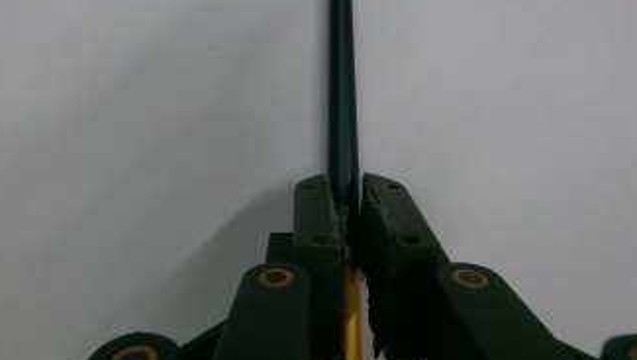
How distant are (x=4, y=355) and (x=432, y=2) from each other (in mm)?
147

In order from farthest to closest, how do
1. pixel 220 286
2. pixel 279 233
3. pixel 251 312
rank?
pixel 220 286
pixel 279 233
pixel 251 312

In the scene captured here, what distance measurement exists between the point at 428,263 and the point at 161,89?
0.278 feet

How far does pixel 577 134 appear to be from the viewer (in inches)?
4.73

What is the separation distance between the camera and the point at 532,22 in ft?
0.409

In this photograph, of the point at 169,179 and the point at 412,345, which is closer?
the point at 412,345

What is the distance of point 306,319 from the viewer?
0.196 ft

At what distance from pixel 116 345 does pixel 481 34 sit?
11.9 cm

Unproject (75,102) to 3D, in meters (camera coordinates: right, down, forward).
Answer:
(-0.066, -0.021, 0.114)

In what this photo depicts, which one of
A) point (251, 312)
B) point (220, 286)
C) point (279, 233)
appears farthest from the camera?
point (220, 286)

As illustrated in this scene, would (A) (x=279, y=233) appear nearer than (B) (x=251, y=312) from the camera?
No

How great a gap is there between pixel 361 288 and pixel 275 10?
0.263ft

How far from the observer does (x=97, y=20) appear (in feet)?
0.386

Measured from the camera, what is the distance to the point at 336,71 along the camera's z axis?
0.115 m

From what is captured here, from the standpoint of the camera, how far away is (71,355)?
103 mm

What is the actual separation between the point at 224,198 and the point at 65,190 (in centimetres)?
4.2

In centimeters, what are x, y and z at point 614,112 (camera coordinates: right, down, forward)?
(8.4, -1.9, 12.2)

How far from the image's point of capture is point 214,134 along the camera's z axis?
0.375 feet

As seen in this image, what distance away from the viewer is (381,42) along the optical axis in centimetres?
12.1

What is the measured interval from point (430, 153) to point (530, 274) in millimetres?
41

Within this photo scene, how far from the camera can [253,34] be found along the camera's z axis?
0.392 ft

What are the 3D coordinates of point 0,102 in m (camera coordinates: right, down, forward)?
(-0.086, -0.021, 0.112)

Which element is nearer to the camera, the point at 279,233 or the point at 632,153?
the point at 279,233
